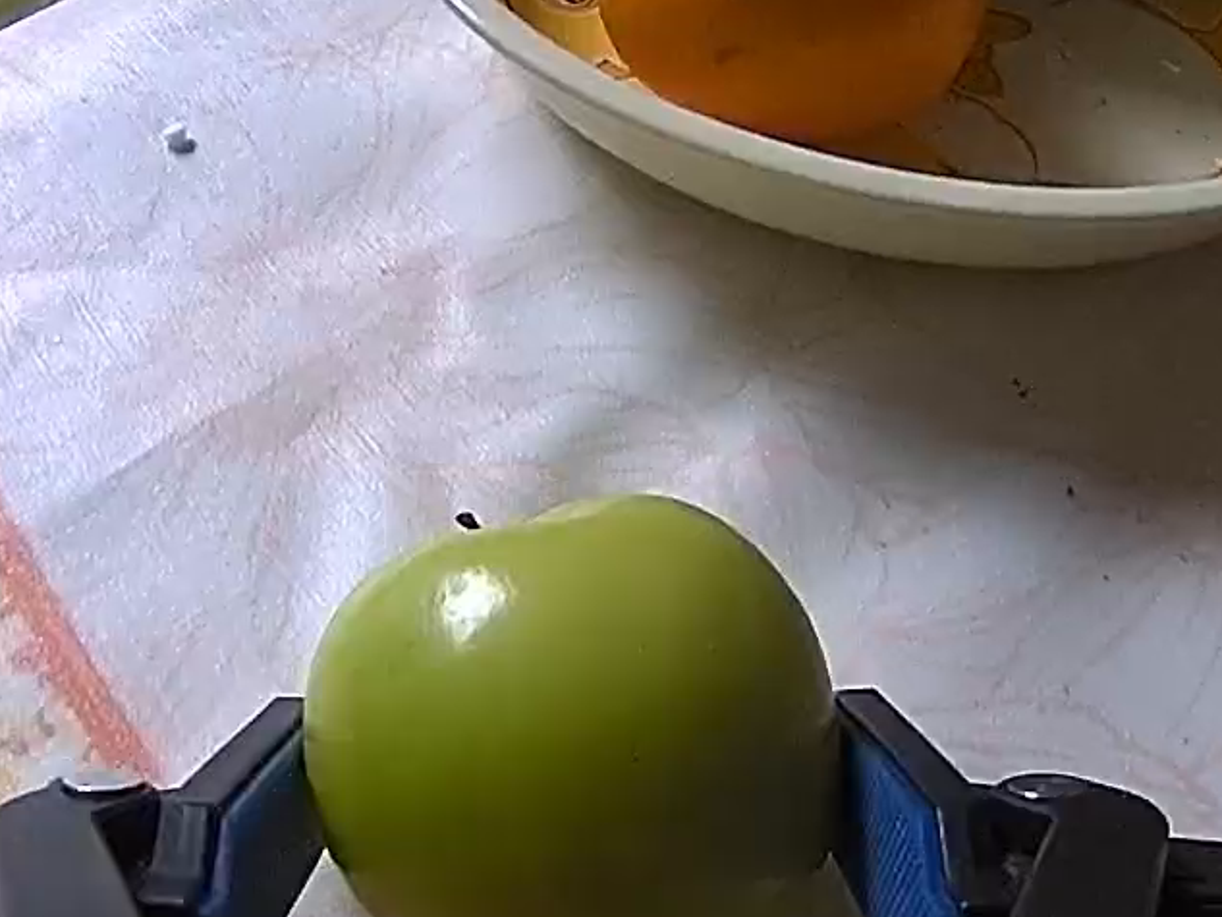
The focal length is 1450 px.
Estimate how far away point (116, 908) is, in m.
0.086
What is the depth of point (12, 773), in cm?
17.2
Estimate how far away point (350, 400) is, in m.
0.209
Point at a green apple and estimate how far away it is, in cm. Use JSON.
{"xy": [574, 753], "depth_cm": 11.6}
